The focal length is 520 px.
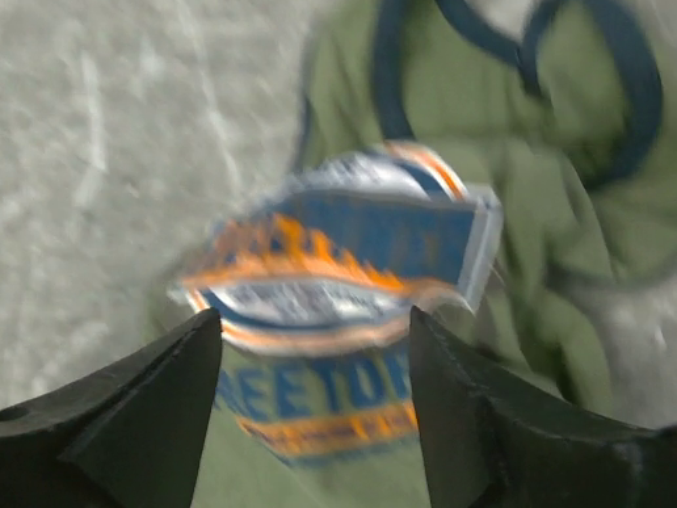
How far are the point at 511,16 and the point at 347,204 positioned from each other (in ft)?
0.52

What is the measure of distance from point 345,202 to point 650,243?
0.16 m

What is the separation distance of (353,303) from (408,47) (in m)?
0.16

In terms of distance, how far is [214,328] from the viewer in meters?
0.15

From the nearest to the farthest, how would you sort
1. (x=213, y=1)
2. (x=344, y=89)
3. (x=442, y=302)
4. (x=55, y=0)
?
(x=442, y=302), (x=344, y=89), (x=213, y=1), (x=55, y=0)

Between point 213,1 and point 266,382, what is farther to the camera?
point 213,1

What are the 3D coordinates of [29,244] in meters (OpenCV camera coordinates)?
(-0.265, -0.008, 0.435)

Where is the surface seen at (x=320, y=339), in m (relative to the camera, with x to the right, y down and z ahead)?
(-0.009, 0.044, 0.265)

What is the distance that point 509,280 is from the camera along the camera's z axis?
0.24 m

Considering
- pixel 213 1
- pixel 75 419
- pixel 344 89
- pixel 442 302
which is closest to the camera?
pixel 75 419

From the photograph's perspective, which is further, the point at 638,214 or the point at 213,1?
the point at 213,1

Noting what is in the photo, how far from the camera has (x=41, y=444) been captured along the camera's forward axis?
58 millimetres

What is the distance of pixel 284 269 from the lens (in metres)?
0.26

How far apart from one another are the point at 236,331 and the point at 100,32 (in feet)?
1.02

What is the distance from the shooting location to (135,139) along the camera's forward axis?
0.40 m

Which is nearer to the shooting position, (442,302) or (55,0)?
(442,302)

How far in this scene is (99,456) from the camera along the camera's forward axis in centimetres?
7.2

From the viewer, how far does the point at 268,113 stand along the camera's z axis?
356 mm

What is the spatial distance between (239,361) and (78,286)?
0.747 ft

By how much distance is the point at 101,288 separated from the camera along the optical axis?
15.85 inches

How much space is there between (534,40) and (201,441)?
279 millimetres

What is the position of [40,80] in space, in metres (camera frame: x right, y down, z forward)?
(-0.260, -0.151, 0.441)

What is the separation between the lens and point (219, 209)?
0.37 metres
